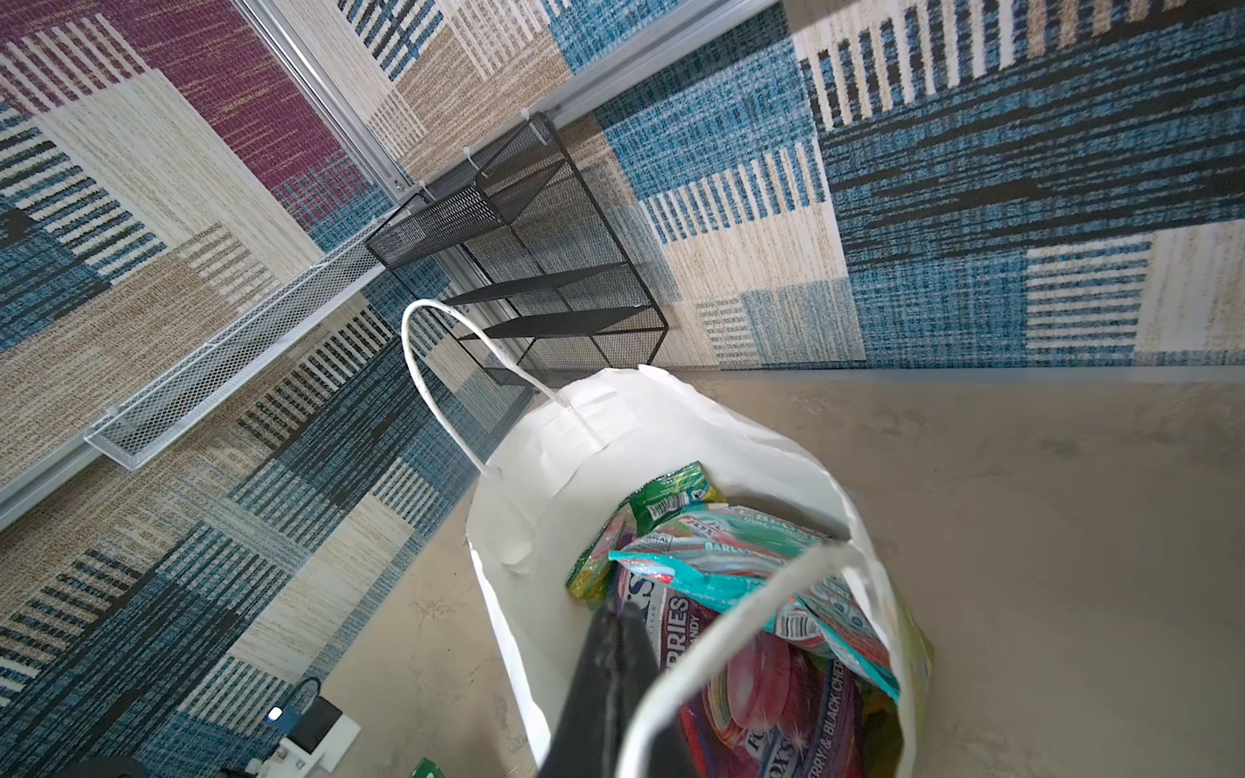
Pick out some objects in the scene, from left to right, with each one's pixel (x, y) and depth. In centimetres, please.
white metal mesh tray: [149, 421], 52.8 cm
white paper bag: [548, 490], 30.7 cm
green snack bag: [663, 497], 33.5 cm
teal candy bag: [715, 555], 23.7 cm

